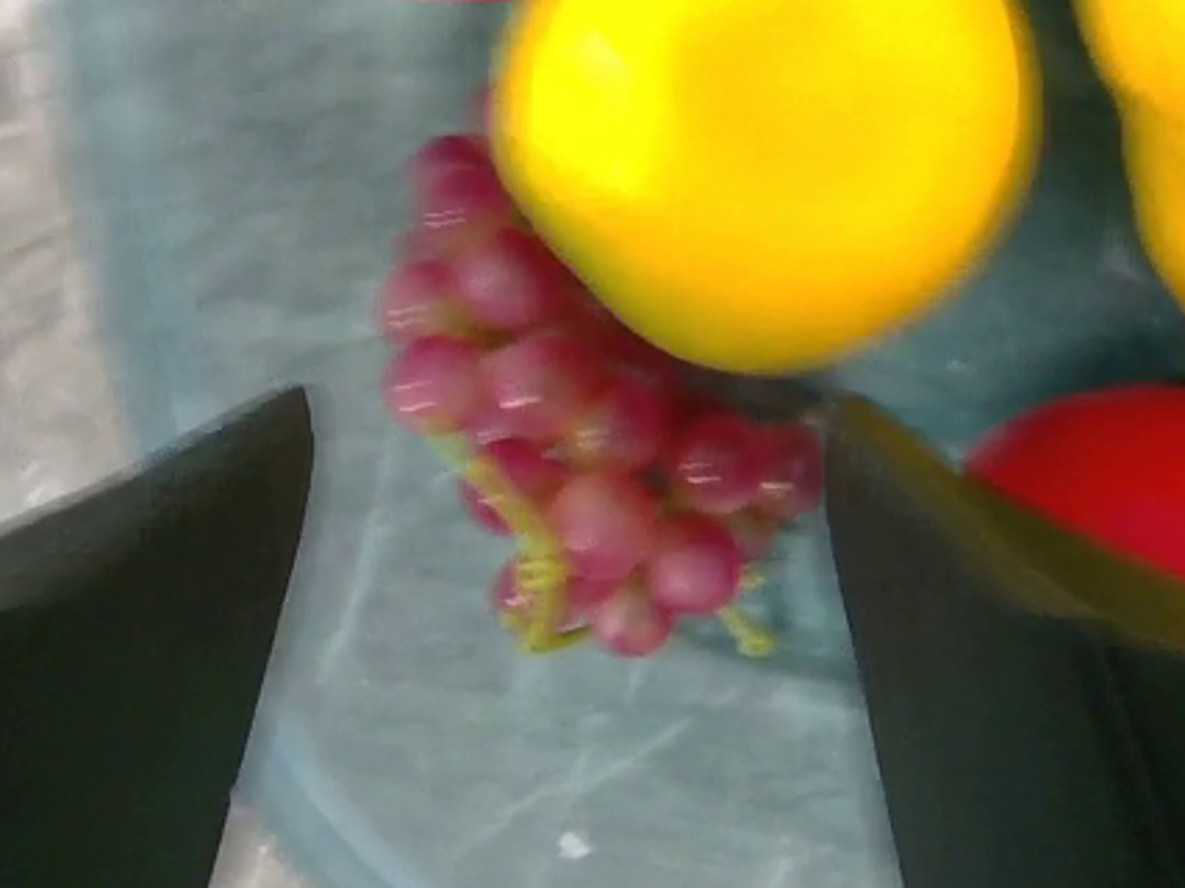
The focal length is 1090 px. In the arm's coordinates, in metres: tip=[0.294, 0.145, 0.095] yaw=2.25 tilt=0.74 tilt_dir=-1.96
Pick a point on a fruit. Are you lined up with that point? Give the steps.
Fruit: pixel (759, 98)
Spot straight below the gripper: (743, 285)
Offset right in the picture ≈ 0.024 m
Offset up in the picture ≈ 0.044 m
Picture right, in the arm's axes = (cos(yaw), sin(yaw)) = (cos(2.25), sin(2.25)) = (-0.628, 0.778)
Picture up, in the arm's axes = (-sin(yaw), cos(yaw)) = (-0.778, -0.628)
Move = offset right · picture right + offset up · picture up = 0.024 · (-0.628, 0.778) + 0.044 · (-0.778, -0.628) = (-0.049, -0.009) m
New position = tip + move = (0.294, 0.145) + (-0.049, -0.009) = (0.245, 0.136) m
Length of the move = √((-0.049)² + (-0.009)²) = 0.050 m
Lined up (within 0.02 m)? 0.050 ≥ 0.02, so no
